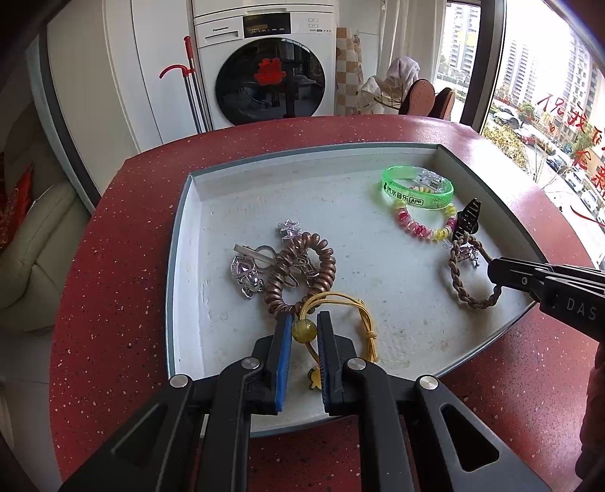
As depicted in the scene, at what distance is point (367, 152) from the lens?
0.22m

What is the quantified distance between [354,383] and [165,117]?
47.16 inches

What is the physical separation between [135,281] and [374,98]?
994 mm

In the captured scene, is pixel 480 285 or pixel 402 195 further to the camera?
pixel 402 195

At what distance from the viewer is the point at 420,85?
0.56 metres

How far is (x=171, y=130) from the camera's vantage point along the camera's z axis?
0.85 metres

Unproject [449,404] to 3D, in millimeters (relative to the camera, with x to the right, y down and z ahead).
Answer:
(45, 45, 51)

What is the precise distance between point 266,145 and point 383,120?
22.8 centimetres

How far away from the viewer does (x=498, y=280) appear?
130 mm

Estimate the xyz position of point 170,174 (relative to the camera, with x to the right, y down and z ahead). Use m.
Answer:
(-0.182, -0.115, 0.264)

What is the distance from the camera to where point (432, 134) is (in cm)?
33.3

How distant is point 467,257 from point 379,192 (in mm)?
105

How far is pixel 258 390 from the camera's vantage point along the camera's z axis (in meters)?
0.07

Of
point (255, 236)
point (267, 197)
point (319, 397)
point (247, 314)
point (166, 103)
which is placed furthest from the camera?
point (166, 103)

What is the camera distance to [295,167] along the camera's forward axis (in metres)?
0.22

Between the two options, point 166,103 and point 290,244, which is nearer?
point 290,244

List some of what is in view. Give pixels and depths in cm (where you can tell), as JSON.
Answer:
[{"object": "red speckled desk", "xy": [114, 235], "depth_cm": 20.1}, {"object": "shallow grey rectangular tray", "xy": [182, 242], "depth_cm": 15.2}, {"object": "white front-loading washing machine", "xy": [265, 64], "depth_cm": 72.5}, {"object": "brown spiral coil hair tie", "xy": [303, 265]}, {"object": "yellow elastic cord hair tie", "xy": [340, 307]}]

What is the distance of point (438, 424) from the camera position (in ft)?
0.15
